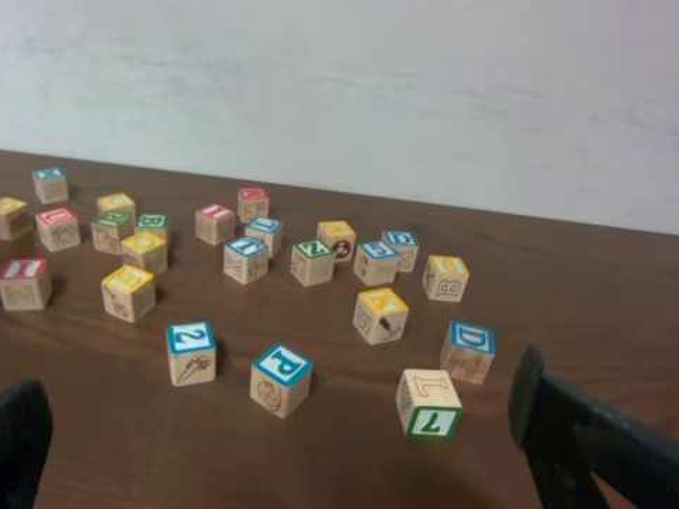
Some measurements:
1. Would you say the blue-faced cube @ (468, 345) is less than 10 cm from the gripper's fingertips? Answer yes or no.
no
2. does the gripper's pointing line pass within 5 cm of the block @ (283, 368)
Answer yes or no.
no
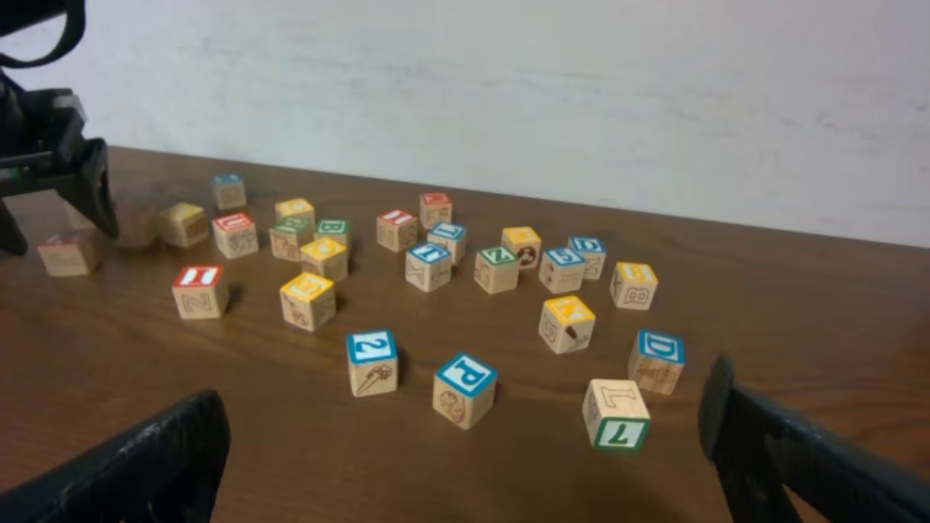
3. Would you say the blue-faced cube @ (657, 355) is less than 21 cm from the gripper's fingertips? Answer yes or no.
no
